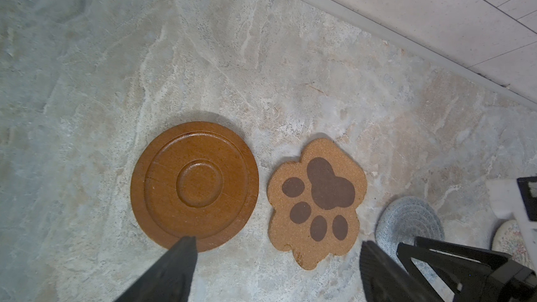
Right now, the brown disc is 5 inches from the gripper tips.
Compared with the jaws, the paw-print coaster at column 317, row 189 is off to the right.
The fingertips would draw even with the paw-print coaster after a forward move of 4 inches.
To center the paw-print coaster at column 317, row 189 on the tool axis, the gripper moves 2 inches to the right and 3 inches down.
